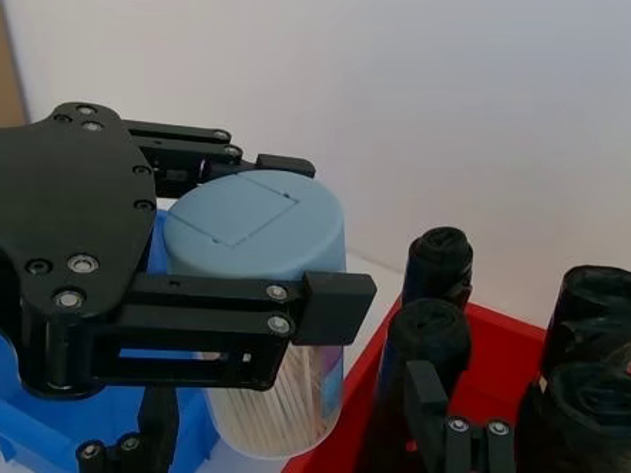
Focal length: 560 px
Depth of the cotton swab tub located at (251, 237) from the viewer?
a: 0.24 meters
b: 0.14 meters
b: 0.14 meters
does the point at (128, 322) sit closer to the lens than the point at (425, 154) does
a: No
b: Yes
b: Yes
Distance, the cotton swab tub located at (251, 237) to the point at (425, 154)?
a: 0.09 meters
b: 0.38 meters
c: 0.78 meters
d: 0.18 meters
b: 0.38 meters
Less than 0.2 meters between the lens and the point at (403, 111)?
a: No
b: Yes
a: No
depth of the point at (36, 201)
a: 0.14 meters
b: 0.48 meters
c: 0.25 meters
d: 0.89 meters
a: 0.14 meters
